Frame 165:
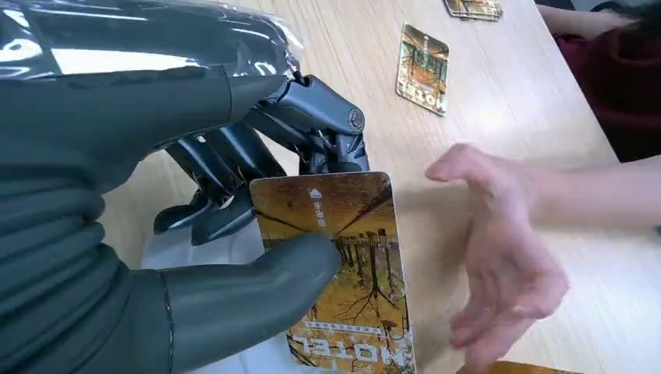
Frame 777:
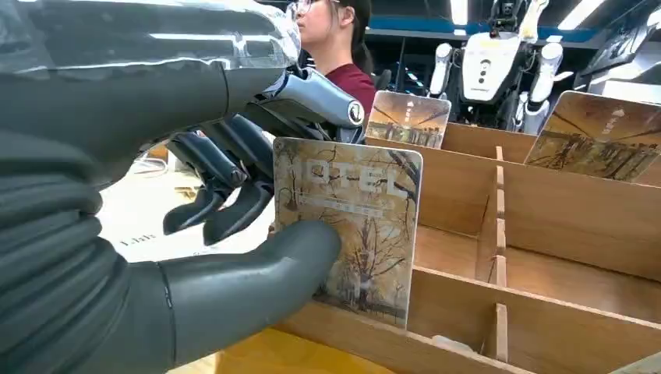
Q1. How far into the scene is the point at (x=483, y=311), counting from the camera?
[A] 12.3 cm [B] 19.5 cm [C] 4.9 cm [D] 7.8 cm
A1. [A] 12.3 cm

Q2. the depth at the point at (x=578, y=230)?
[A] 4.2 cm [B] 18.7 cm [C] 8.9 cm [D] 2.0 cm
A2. [B] 18.7 cm

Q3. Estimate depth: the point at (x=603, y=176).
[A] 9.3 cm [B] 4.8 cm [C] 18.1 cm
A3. [C] 18.1 cm

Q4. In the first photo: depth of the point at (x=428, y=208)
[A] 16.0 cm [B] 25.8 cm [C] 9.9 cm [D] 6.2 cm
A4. [B] 25.8 cm

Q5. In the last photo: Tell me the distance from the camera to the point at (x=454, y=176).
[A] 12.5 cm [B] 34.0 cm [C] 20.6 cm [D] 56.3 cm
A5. [C] 20.6 cm

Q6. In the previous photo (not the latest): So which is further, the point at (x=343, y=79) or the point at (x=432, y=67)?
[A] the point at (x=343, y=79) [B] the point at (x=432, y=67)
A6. [B] the point at (x=432, y=67)

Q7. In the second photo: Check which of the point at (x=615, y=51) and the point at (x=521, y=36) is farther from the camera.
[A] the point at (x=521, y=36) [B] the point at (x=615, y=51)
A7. [B] the point at (x=615, y=51)

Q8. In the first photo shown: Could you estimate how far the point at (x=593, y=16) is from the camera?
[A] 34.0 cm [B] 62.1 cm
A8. [B] 62.1 cm

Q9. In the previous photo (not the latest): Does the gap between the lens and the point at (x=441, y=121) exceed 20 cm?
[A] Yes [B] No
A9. [A] Yes

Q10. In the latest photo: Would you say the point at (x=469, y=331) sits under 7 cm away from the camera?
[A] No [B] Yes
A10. [A] No

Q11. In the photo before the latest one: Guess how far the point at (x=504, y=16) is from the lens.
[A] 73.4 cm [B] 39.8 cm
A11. [B] 39.8 cm

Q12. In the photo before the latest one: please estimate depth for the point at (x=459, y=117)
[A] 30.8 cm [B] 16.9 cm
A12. [A] 30.8 cm

